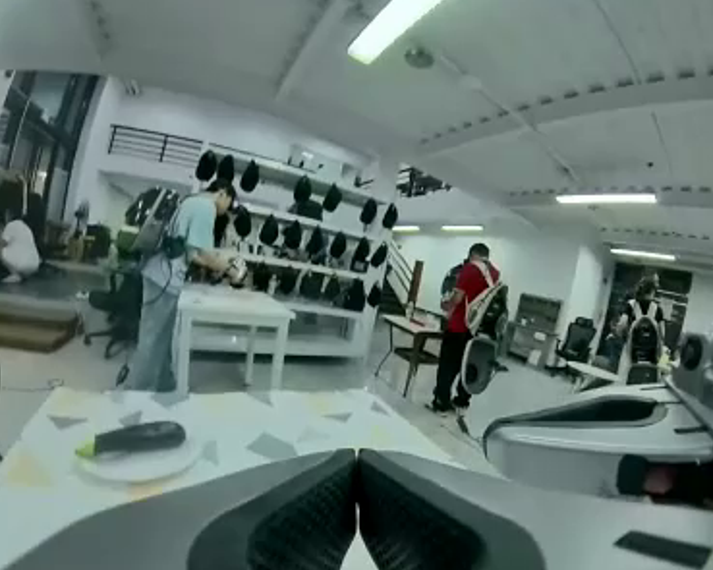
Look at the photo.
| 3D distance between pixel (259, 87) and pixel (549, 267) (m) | 5.1 |
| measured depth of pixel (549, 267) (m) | 4.6 |
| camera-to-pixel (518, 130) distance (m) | 2.4 |
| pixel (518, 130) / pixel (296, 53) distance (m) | 2.2 |
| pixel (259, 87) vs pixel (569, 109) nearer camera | pixel (569, 109) |
